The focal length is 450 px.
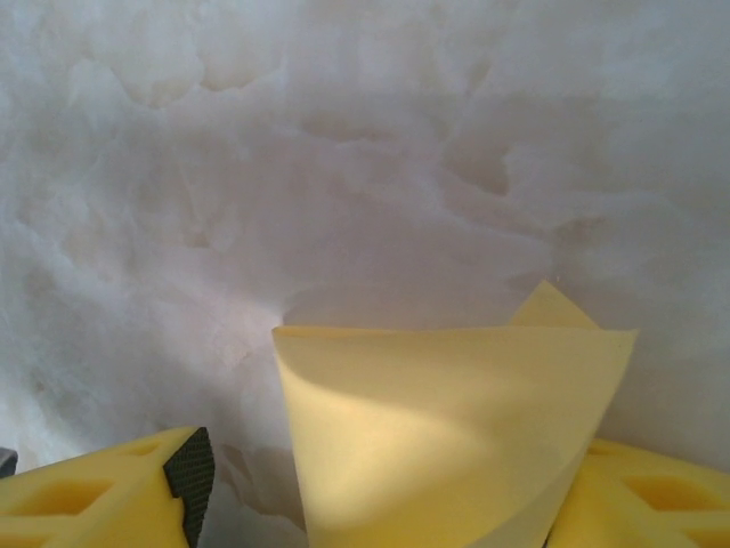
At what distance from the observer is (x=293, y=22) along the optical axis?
0.338 feet

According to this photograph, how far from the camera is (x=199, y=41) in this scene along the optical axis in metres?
0.119

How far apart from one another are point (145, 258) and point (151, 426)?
0.064 metres

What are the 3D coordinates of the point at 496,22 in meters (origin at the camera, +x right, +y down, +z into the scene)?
(0.024, -0.047, 0.081)

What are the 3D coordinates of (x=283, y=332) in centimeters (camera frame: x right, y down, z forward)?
(-2.2, 1.5, 12.2)

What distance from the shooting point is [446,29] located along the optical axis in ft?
0.282

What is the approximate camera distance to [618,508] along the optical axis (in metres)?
0.060

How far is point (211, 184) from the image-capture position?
4.98 inches

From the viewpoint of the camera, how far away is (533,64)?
3.13 inches

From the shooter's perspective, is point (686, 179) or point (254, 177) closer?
point (686, 179)

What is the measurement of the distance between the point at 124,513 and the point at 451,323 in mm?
67

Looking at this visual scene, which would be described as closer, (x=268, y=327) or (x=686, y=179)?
(x=686, y=179)

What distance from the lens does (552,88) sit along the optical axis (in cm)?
7.9

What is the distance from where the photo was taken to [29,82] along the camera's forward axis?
166 millimetres

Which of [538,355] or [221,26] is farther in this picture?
[221,26]

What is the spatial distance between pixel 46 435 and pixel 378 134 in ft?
0.743

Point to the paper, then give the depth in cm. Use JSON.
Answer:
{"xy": [456, 434], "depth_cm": 8.4}

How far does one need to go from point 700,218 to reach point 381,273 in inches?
2.37
